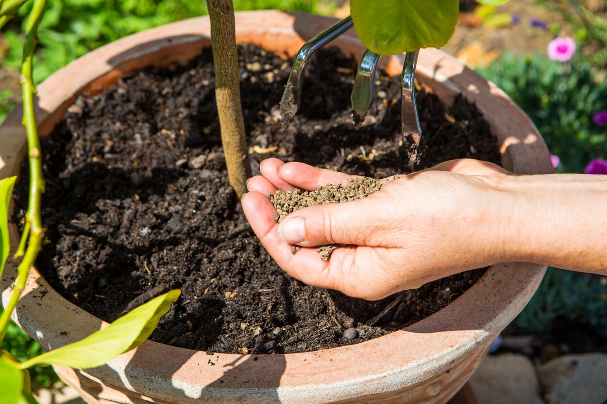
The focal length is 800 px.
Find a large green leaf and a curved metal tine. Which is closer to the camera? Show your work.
Large green leaf: pixel (110, 337), depth ≈ 39.2 cm
Curved metal tine: pixel (410, 108), depth ≈ 52.9 cm
Comparison: 39.2 < 52.9
Answer: large green leaf
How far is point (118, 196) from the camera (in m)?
0.599
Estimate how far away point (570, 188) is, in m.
0.481
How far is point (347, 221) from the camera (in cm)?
47.1
